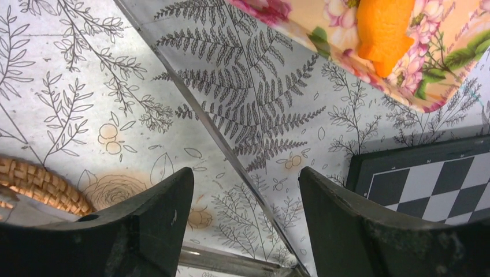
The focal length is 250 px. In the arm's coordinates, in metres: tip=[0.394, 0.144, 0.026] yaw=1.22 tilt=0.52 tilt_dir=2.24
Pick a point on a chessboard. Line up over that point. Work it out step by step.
Chessboard: at (427, 180)
Where the gripper would land: (236, 154)
Gap right in the picture ≈ 0.163 m
Gap up in the picture ≈ -0.041 m
Picture right, in the arm's axes = (cos(yaw), sin(yaw)) = (cos(1.22), sin(1.22)) = (0.344, 0.939)
Picture up, in the arm's axes = (-sin(yaw), cos(yaw)) = (-0.939, 0.344)
Move = gap right · picture right + gap up · picture up = 0.163 · (0.344, 0.939) + (-0.041) · (-0.939, 0.344) = (0.095, 0.139) m
Target = tip + move = (0.394, 0.144) + (0.095, 0.139) = (0.489, 0.283) m
Length of the move = √(0.095² + 0.139²) = 0.168 m
Lined up before moving (within 0.02 m)? 0.168 ≥ 0.02, so no
